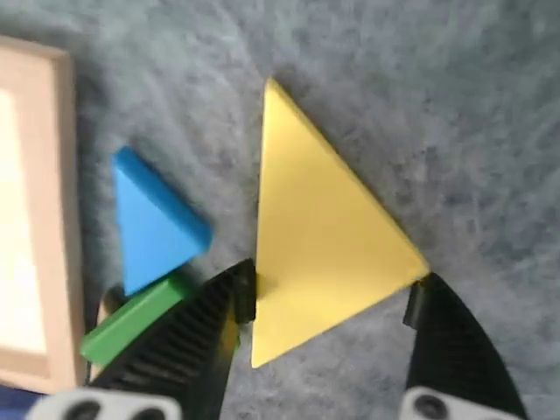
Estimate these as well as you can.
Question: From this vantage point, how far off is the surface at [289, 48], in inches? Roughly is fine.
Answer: 4 inches.

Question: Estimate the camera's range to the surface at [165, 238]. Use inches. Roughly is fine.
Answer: 4 inches.

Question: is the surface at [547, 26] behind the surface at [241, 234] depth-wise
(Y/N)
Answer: N.

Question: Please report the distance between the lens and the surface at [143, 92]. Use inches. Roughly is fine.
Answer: 4 inches.

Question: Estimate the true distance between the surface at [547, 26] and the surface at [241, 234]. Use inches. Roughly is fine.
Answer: 4 inches.

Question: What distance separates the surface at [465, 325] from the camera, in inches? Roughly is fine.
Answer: 4 inches.

